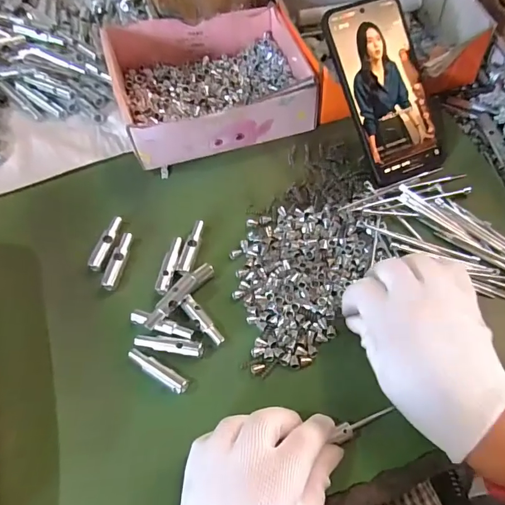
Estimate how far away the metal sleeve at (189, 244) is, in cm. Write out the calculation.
Edge pixels: (200, 220), (184, 273)
Physical size ≈ 4.8 cm
Size in pixels = √((200 − 184)² + (273 − 220)²) = 55 px
Focal length ≈ 410 px
Distance = focal length × physical size ÷ size in pixels = 410 × 4.8 ÷ 55 = 35.8 cm
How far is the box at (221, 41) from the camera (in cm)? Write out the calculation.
Edge pixels: (118, 110), (309, 63)
Physical size ≈ 19.6 cm
Size in pixels = √((309 − 118)² + (110 − 63)²) = 197 px
Distance = focal length × physical size ÷ size in pixels = 410 × 19.6 ÷ 197 = 40.8 cm
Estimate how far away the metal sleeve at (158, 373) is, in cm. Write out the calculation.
Edge pixels: (128, 350), (186, 390)
Physical size ≈ 5.2 cm
Size in pixels = √((186 − 128)² + (390 − 350)²) = 70 px
Distance = focal length × physical size ÷ size in pixels = 410 × 5.2 ÷ 70 = 30.5 cm
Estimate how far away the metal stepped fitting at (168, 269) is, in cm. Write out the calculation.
Edge pixels: (178, 236), (160, 295)
Physical size ≈ 5.2 cm
Size in pixels = √((178 − 160)² + (295 − 236)²) = 62 px
Distance = focal length × physical size ÷ size in pixels = 410 × 5.2 ÷ 62 = 34.4 cm
